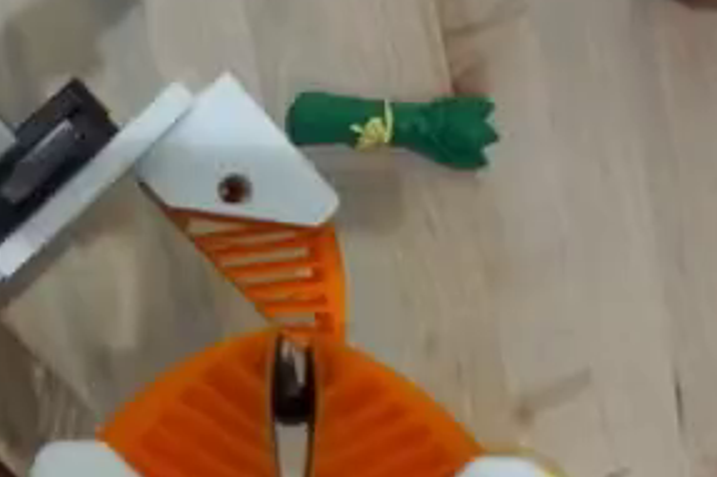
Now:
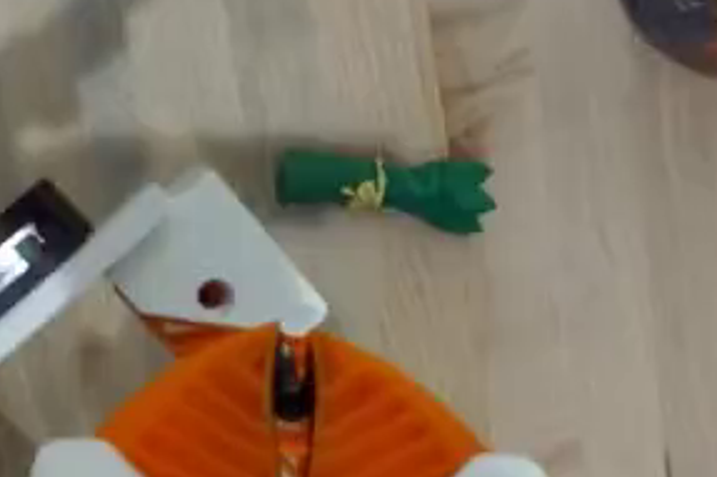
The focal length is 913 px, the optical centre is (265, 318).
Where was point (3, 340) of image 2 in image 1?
[46, 225]
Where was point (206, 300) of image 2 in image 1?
[227, 195]
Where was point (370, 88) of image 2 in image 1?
[375, 32]
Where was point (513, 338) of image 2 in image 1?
[521, 269]
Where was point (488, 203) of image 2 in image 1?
[492, 135]
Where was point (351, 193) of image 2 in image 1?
[359, 130]
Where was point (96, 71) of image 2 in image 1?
[115, 24]
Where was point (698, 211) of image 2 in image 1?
[696, 140]
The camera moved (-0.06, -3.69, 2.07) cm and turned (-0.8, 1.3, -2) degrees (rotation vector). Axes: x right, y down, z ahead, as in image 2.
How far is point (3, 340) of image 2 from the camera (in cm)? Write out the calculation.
Same point in image 1: (46, 225)
Lens distortion: small
Without the rotation = (46, 225) rotated by (0.8, -1.3, 2) degrees = (27, 204)
Shift in y = 204 − 340 = -136 px
Pixels from centre = 204 − 318 = -114 px
Depth = (focal length × move down − pixels from centre × move ahead) / shift = (913 × (-3.69) − (-114) × 2.07) / (-136) = (-3368.97 − (-235.98)) / (-136) = -3132.99 / (-136) = 23.0 cm
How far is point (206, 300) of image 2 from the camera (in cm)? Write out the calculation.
Same point in image 1: (227, 195)
Lens distortion: small
Without the rotation = (227, 195) rotated by (0.8, -1.3, 2) degrees = (211, 180)
Shift in y = 180 − 300 = -120 px
Pixels from centre = 180 − 318 = -138 px
Depth = (focal length × move down − pixels from centre × move ahead) / shift = (913 × (-3.69) − (-138) × 2.07) / (-120) = (-3368.97 − (-285.66)) / (-120) = -3083.31 / (-120) = 25.7 cm
